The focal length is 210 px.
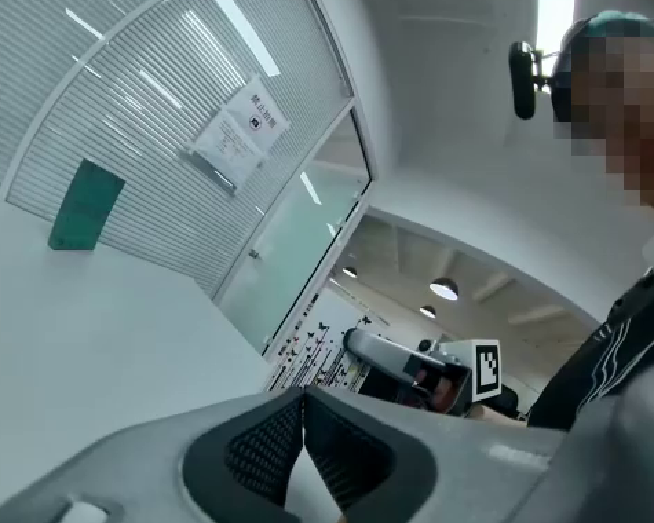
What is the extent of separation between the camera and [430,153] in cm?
232.2

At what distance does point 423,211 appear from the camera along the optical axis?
2086 millimetres

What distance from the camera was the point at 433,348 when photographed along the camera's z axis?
24.1 centimetres

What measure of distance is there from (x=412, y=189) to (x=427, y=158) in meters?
0.515

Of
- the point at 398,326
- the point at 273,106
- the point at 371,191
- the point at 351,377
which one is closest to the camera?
the point at 351,377

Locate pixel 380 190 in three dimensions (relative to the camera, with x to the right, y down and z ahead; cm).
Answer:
(61.4, -81.2, 232.3)

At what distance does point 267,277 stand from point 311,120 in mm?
1427

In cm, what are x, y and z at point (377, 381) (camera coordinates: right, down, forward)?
(5.8, 13.1, 20.4)

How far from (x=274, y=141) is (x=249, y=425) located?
124.5 centimetres

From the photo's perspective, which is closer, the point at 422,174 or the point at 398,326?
the point at 422,174

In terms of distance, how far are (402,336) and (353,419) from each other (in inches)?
232.16

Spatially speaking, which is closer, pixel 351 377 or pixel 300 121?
pixel 351 377

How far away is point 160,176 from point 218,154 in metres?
0.275

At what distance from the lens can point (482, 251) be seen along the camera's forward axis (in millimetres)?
1764

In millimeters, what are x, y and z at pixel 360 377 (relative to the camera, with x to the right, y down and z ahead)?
(37, 122, 199)

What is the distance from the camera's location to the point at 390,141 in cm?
208.8

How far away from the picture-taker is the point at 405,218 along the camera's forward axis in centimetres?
211.1

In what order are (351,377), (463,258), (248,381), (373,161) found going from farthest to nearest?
(463,258)
(373,161)
(248,381)
(351,377)

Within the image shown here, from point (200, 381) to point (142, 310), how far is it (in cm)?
26.3

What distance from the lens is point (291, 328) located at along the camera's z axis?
1.959 m

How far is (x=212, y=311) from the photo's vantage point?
70.3cm

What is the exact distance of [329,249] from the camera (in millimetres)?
2125

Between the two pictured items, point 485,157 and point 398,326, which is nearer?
point 485,157
